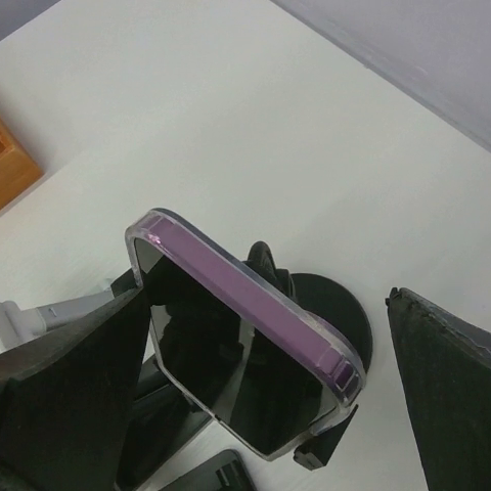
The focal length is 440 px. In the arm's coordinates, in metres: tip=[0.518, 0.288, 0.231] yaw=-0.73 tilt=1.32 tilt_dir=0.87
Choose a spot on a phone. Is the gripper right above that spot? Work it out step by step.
Phone: pixel (252, 355)
Going straight down, the gripper lands at: (268, 296)
Gap right in the picture ≈ -0.003 m
Gap up in the picture ≈ -0.023 m
Picture right, in the arm's axes = (cos(yaw), sin(yaw)) = (cos(-0.73), sin(-0.73)) = (0.745, -0.667)
Picture up, in the arm's axes = (-sin(yaw), cos(yaw)) = (0.667, 0.745)
Move = gap right × picture right + gap up × picture up = -0.003 × (0.745, -0.667) + (-0.023) × (0.667, 0.745) = (-0.018, -0.015) m
Target = tip + move = (0.518, 0.288) + (-0.018, -0.015) = (0.500, 0.273) m
Length of the move = √((-0.018)² + (-0.015)²) = 0.023 m
Lined up (within 0.02 m)? 0.023 ≥ 0.02, so no
